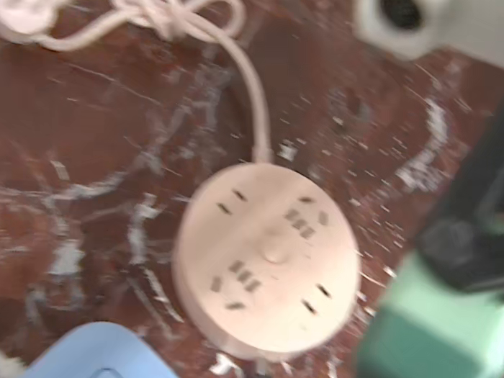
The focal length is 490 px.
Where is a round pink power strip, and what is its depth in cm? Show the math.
Pixel: (264, 255)
Edges: (176, 237), (356, 291)
Size in the image = √((356 - 176)² + (291 - 237)²) = 188 px
Actual size ≈ 10.2 cm
Distance = focal length × actual size / size in the image = 490 × 10.2 / 188 = 26.6 cm
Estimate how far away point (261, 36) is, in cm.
37.8
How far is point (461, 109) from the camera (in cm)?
39.1
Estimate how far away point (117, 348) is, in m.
0.224
